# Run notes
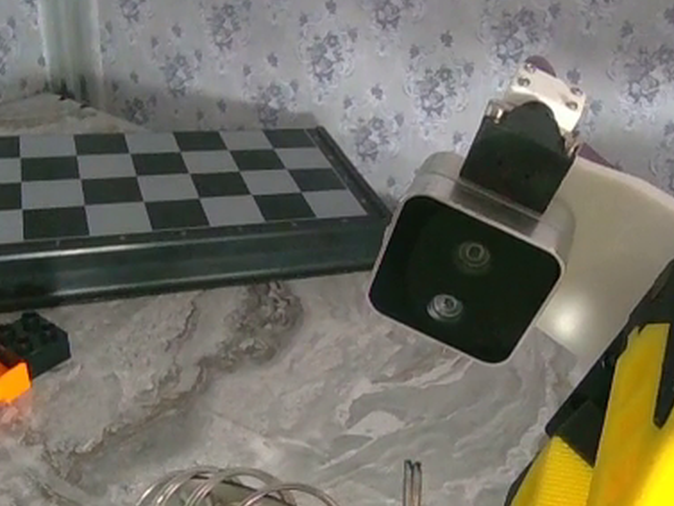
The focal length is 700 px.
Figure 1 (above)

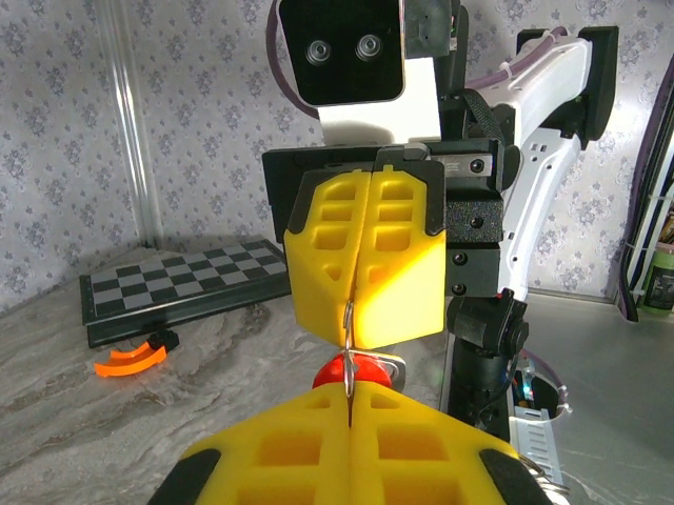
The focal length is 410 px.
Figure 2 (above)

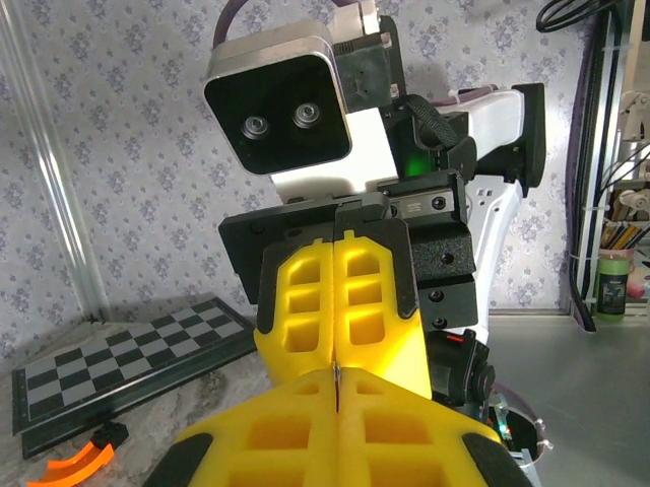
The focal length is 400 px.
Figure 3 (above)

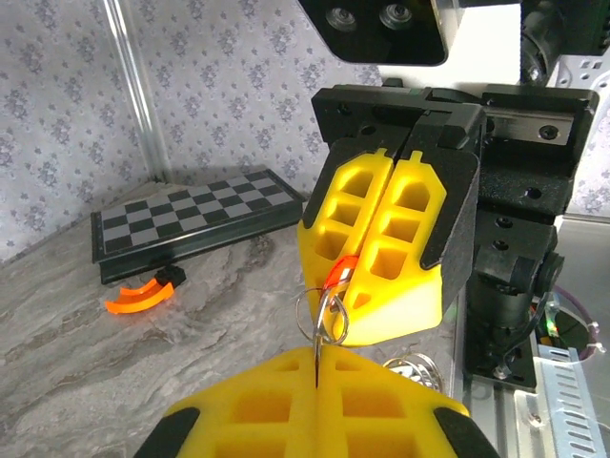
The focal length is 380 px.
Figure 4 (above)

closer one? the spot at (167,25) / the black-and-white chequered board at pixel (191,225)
black-and-white chequered board at pixel (191,225)
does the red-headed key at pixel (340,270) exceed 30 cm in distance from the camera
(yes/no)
no
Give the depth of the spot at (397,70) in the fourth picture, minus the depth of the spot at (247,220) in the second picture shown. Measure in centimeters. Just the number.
-78.6
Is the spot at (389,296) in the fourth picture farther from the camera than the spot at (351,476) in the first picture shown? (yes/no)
no
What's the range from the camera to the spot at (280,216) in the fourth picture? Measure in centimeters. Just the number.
66.7
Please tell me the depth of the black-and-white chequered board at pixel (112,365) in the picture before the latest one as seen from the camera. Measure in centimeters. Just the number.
62.8
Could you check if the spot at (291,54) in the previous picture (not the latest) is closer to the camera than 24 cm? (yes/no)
yes
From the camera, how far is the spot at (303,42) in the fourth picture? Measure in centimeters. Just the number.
68.9
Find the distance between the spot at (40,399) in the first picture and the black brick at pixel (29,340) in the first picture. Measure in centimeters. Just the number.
3.5
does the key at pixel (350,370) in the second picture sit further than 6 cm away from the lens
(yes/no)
yes
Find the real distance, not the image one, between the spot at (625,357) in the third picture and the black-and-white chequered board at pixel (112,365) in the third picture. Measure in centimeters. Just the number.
79.8
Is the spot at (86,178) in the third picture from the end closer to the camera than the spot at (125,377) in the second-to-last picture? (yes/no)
no
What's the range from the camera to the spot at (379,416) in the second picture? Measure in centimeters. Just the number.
7.3
